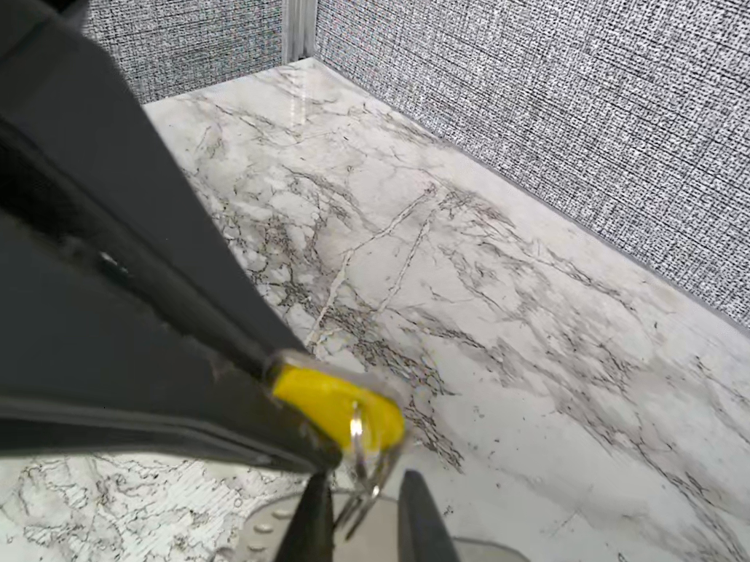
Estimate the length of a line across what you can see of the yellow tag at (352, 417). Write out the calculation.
Physical size ≈ 2.4 cm
Edges: (273, 384), (400, 438)
Apparent size = sqrt((400 - 273)^2 + (438 - 384)^2) = 138 px
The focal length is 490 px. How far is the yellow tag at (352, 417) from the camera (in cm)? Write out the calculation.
Distance from the camera = focal length * physical size / apparent size = 490 * 2.4 / 138 = 8.5 cm
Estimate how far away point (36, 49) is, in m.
0.065
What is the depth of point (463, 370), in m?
0.408
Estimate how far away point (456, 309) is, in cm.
45.3
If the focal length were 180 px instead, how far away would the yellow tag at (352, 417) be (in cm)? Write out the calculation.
Distance from the camera = focal length * physical size / apparent size = 180 * 2.4 / 138 = 3.1 cm
